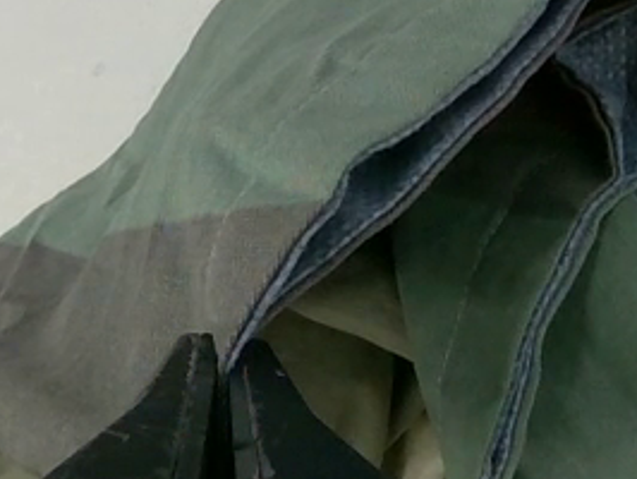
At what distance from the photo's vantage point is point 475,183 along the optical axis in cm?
22.0

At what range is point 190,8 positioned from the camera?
0.324m

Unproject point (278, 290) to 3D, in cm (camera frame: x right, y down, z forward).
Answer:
(-0.6, 0.8, 14.1)

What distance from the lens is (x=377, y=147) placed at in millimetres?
148

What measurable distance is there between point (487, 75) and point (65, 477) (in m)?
0.101

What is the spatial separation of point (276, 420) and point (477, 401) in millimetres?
108

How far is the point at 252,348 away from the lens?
0.437 ft

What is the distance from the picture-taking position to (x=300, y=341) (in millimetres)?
250

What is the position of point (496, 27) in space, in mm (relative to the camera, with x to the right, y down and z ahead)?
(29, -35, 159)

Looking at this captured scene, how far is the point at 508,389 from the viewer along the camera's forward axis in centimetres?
20.0

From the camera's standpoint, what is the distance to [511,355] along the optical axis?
20.2 centimetres

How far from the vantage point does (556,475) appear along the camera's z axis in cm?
22.2

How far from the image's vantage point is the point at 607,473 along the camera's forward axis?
21.7 centimetres

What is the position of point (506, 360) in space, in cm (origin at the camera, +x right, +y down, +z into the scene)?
(3.9, 2.5, 20.2)
